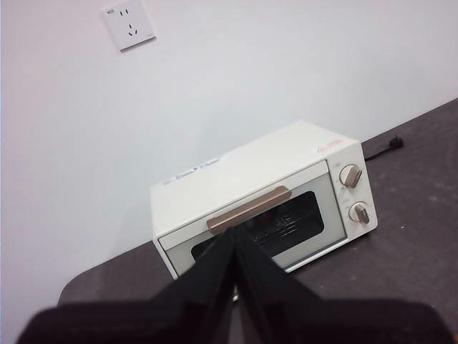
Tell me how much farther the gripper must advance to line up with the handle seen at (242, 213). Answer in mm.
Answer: Around 319mm.
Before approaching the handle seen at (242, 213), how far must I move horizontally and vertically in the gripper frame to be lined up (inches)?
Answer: Right 0.4in, down 5.9in.
